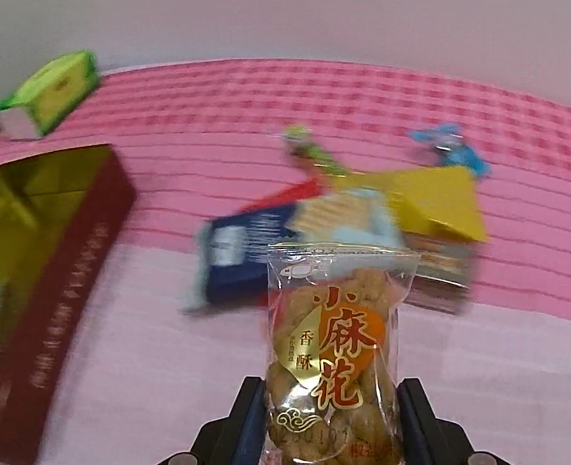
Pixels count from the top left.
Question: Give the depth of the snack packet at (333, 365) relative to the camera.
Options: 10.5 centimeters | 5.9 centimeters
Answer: 10.5 centimeters

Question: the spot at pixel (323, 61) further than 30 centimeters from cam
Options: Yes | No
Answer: Yes

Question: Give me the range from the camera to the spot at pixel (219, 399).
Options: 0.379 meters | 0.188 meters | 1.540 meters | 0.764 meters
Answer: 0.188 meters

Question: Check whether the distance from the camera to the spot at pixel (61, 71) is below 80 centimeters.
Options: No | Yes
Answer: Yes

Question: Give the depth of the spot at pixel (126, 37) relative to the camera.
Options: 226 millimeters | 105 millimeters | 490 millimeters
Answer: 490 millimeters

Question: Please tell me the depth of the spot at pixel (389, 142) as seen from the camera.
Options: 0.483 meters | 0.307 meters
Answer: 0.307 meters

